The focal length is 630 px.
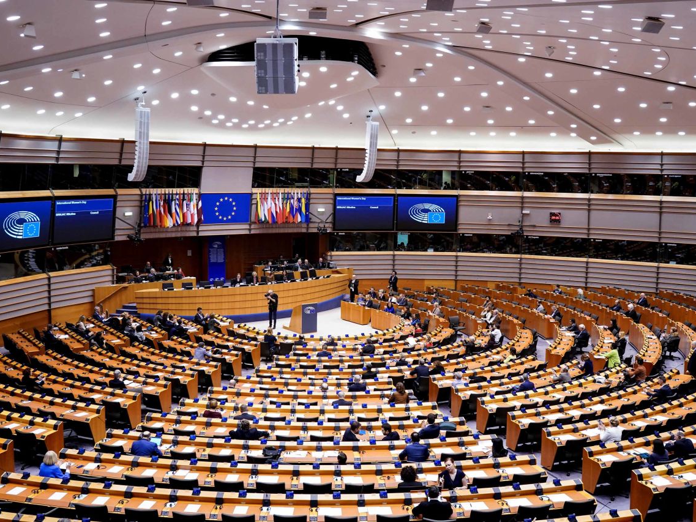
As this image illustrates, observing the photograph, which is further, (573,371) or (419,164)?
(419,164)

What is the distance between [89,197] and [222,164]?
6045 millimetres

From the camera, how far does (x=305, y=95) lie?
19760 mm

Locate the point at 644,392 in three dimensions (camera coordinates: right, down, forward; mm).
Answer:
(6165, 2739, 13061)

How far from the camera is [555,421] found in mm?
11717

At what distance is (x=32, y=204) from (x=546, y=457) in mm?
18657

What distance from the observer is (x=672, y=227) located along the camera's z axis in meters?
27.1

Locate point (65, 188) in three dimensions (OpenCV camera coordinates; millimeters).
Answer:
(-10431, -2693, 23571)

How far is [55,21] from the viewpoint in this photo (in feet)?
36.6

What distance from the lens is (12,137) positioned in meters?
21.2

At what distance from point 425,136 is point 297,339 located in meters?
13.6

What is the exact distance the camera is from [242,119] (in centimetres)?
2371

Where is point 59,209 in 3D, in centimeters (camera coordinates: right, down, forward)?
(-1031, -184, 2280)

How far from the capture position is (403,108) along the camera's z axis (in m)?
23.4

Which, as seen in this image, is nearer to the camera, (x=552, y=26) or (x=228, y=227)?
(x=552, y=26)

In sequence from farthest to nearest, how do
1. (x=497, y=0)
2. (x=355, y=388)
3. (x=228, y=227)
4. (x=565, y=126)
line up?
1. (x=228, y=227)
2. (x=565, y=126)
3. (x=355, y=388)
4. (x=497, y=0)

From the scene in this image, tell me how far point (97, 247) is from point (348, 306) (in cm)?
1030

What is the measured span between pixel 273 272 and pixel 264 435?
667 inches

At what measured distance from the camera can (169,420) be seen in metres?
11.8

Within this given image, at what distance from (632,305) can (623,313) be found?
441mm

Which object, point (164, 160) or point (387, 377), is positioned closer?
point (387, 377)

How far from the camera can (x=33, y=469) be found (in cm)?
1116

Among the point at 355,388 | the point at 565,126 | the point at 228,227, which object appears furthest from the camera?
the point at 228,227
